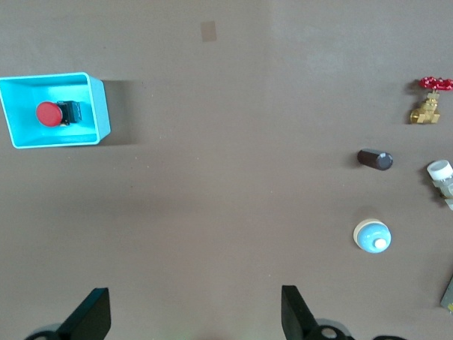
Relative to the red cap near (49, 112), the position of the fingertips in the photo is lower.
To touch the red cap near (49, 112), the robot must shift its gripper 24.4 cm left, 14.5 cm up and 29.0 cm forward.
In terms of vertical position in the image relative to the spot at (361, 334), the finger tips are further up.
